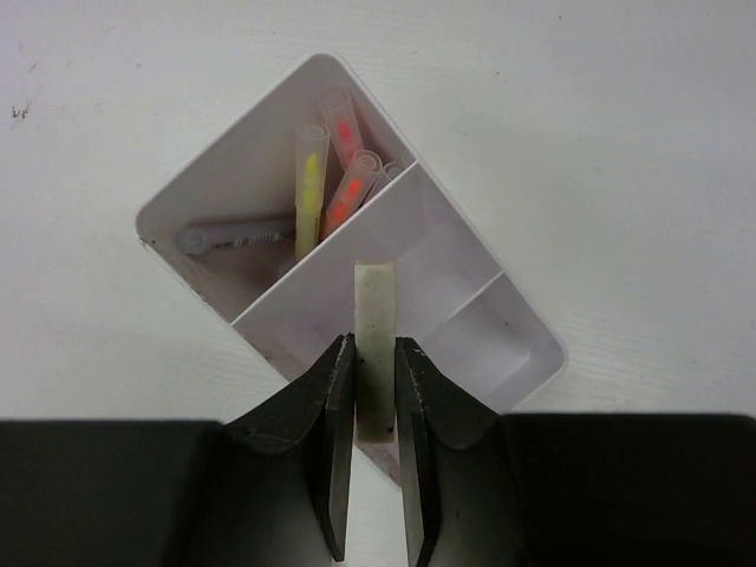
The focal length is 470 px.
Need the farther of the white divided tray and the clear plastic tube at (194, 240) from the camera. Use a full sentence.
Of the two, the white divided tray and the clear plastic tube at (194, 240), the farther is the white divided tray.
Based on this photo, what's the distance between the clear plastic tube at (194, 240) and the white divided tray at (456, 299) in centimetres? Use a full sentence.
The real-world distance between the clear plastic tube at (194, 240) and the white divided tray at (456, 299) is approximately 14.8 centimeters.
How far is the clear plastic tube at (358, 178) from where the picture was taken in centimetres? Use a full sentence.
The distance from the camera to the clear plastic tube at (358, 178) is 19.7 centimeters.
